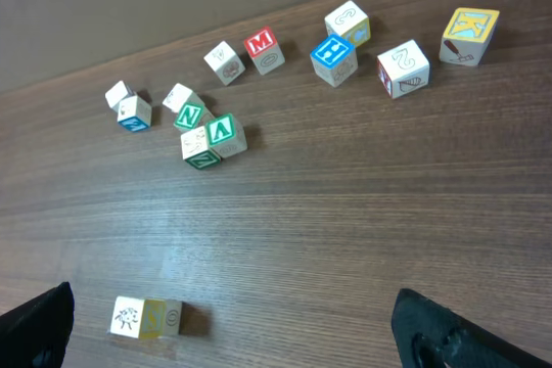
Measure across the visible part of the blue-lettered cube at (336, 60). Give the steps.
True size ≈ 4.0 cm
Edges: (320, 44), (350, 74)
Size in pixels = √((350 - 320)² + (74 - 44)²) = 42 px
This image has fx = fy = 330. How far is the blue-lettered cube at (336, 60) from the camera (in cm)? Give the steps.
Distance from the camera = focal length × true size / size in pixels = 330 × 4.0 / 42 = 31.4 cm
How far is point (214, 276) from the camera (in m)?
0.314
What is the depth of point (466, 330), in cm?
6.8
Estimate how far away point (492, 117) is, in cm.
25.9
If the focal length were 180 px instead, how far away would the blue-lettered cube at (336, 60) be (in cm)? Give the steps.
Distance from the camera = focal length × true size / size in pixels = 180 × 4.0 / 42 = 17.1 cm
